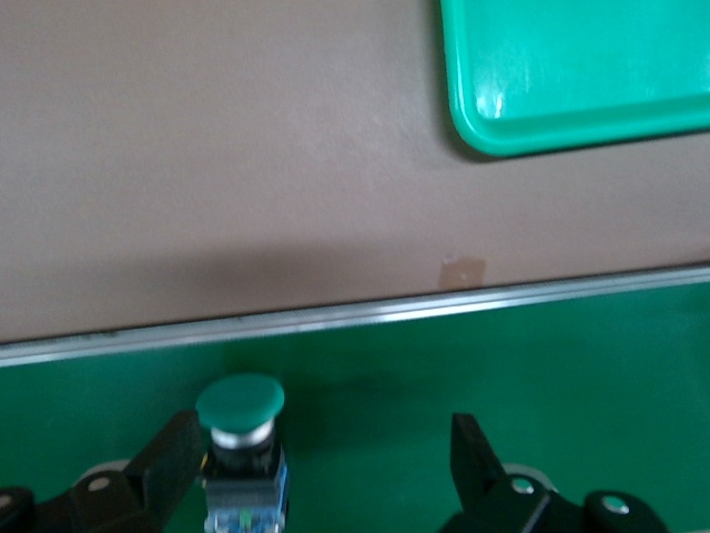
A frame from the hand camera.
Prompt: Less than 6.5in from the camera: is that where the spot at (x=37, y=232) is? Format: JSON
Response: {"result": false}

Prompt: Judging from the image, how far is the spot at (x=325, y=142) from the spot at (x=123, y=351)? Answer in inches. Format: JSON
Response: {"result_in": 6.2}

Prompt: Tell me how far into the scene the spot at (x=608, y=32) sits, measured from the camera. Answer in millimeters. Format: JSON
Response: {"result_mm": 260}

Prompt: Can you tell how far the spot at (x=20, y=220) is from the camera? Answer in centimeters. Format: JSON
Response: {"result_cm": 25.6}

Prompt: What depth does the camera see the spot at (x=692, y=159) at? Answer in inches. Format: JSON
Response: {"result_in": 10.9}

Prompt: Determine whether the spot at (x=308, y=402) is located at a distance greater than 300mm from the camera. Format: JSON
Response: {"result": false}

